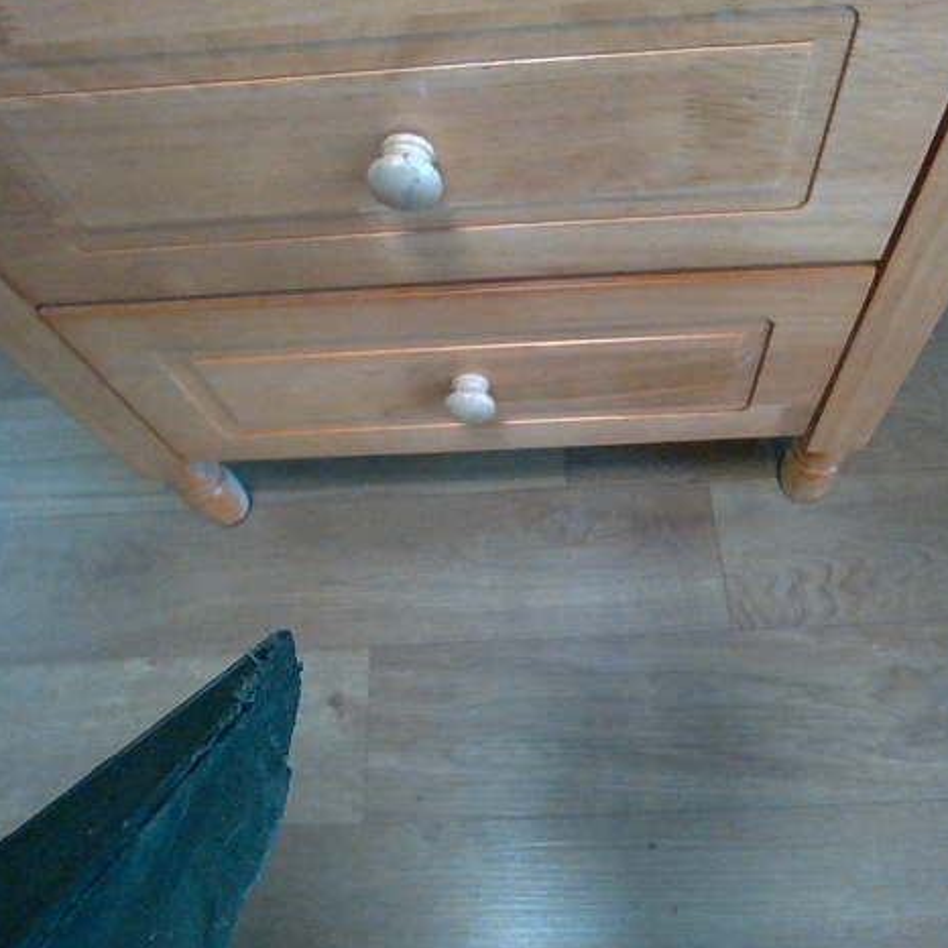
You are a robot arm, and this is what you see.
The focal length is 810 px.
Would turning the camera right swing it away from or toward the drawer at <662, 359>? toward
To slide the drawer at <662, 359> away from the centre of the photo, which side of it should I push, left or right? left
